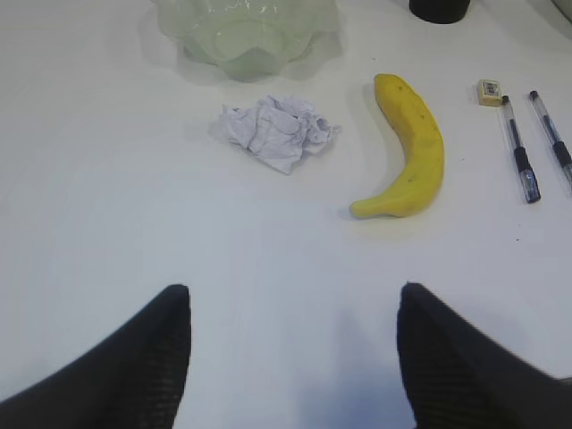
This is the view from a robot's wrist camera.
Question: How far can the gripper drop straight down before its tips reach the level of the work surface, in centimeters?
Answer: 22.2 cm.

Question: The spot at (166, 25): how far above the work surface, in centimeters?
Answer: 3.2 cm.

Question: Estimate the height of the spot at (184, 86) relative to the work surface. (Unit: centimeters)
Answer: 0.0 cm.

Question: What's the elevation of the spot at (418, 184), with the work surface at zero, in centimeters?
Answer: 3.5 cm.

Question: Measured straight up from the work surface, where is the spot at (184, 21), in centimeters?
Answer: 2.6 cm.

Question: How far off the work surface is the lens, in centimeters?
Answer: 33.8 cm.

